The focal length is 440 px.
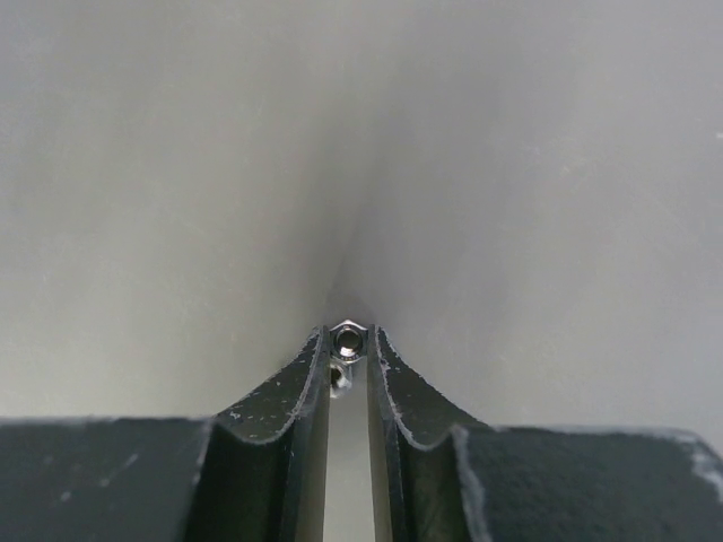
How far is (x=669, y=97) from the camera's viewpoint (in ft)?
0.47

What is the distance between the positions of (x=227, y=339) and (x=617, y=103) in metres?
0.15

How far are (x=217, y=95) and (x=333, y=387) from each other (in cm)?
10.5

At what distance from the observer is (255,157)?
145mm

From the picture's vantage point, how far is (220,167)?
5.75 inches

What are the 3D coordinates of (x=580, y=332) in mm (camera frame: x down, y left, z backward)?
(20, -76, -153)

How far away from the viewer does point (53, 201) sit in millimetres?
148

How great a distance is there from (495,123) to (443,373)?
0.282 feet

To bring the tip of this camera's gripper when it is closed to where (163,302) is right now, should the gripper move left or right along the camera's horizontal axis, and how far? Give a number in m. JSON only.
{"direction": "left", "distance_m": 0.065}

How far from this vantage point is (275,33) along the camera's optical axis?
0.14 metres

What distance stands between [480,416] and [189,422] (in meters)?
0.14

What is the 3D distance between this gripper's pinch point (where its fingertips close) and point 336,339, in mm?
5

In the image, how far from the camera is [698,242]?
0.486 feet

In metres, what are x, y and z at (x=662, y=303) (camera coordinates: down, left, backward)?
(0.010, -0.104, -0.151)

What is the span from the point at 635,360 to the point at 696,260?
0.04 m

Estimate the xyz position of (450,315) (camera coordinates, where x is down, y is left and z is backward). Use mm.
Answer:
(14, -31, -152)

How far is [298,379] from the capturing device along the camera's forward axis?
0.314 ft

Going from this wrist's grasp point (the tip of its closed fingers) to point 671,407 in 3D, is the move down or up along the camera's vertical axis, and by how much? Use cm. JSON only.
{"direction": "down", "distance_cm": 2.7}

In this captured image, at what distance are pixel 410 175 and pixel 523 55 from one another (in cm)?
5.2

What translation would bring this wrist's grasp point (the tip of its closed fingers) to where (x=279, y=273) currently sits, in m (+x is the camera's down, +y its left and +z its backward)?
(-0.020, 0.024, -0.002)

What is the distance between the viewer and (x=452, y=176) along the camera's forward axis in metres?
0.15

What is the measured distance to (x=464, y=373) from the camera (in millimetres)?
155
